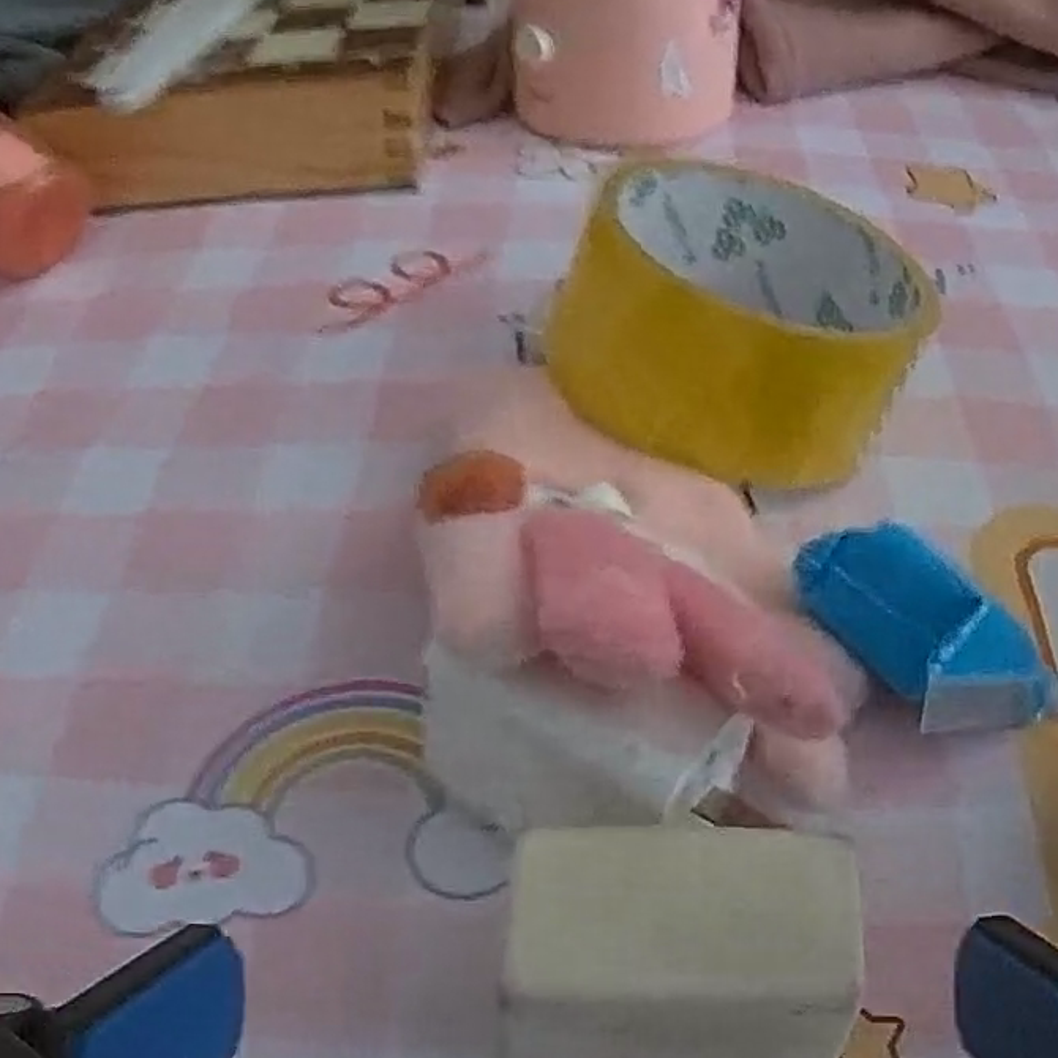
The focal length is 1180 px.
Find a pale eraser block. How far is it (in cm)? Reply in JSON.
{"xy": [675, 967], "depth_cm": 15.5}
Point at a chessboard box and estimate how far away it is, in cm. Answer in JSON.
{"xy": [315, 97], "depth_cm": 34.7}
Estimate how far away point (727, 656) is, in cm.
17.4
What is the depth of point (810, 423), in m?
0.252
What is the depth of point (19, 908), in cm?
19.8
